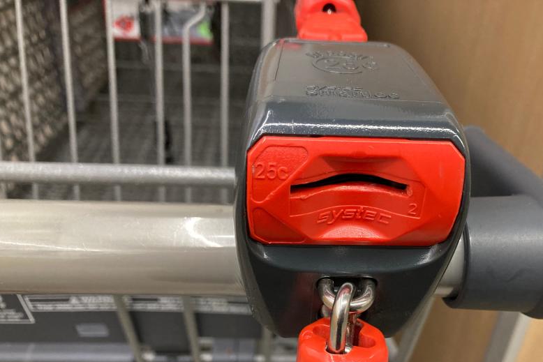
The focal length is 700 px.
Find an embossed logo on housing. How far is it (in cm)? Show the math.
Position in the image: (342, 62)
Edge pixels: (308, 55), (377, 65)
Span in the image = √((377 - 308)² + (65 - 55)²) = 70 px
Real span ≈ 1.8 cm
Depth = focal length × real span / span in the image = 700 × 1.8 / 70 = 18.0 cm
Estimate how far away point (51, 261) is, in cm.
19.3
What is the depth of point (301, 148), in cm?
14.8
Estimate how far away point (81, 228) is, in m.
0.19
